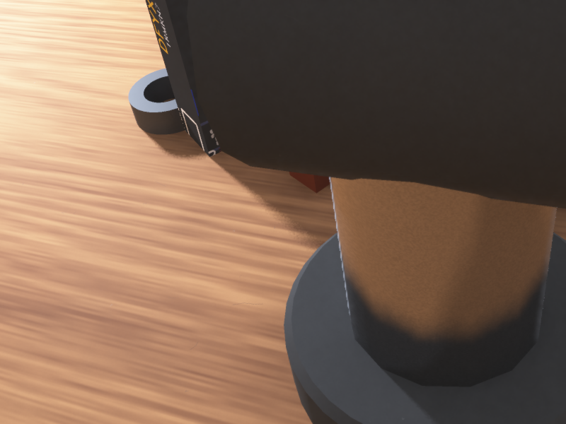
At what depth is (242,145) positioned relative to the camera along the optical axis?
23.0 cm

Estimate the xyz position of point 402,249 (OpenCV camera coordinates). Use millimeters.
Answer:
(40, 13, 251)

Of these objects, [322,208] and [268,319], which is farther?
[322,208]

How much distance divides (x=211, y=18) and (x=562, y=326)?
202mm

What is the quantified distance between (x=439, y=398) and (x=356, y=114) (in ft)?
0.479

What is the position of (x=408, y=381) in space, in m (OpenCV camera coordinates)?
(0.051, 0.069, 0.305)

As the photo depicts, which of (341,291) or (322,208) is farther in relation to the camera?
(322,208)

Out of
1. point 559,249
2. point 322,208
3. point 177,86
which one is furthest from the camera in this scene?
point 177,86

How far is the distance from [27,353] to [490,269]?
25.1 cm

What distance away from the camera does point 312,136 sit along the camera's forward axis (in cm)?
21.4

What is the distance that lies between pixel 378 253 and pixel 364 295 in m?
0.033

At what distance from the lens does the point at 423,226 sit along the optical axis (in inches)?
9.41

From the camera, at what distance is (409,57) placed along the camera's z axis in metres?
0.186

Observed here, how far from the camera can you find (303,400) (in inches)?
12.93

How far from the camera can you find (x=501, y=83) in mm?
181

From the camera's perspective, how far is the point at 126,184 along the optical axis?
1.571 feet

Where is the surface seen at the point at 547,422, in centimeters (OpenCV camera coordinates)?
(10.0, 7.9, 28.3)

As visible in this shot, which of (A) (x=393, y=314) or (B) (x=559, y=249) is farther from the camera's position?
(B) (x=559, y=249)

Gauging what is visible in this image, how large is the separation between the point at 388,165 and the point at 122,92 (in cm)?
38.1

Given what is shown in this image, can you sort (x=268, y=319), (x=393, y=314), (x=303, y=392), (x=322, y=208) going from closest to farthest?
(x=393, y=314)
(x=303, y=392)
(x=268, y=319)
(x=322, y=208)

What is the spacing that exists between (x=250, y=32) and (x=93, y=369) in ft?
0.771

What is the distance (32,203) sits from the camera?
1.574ft

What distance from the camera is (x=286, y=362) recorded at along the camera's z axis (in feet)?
1.189
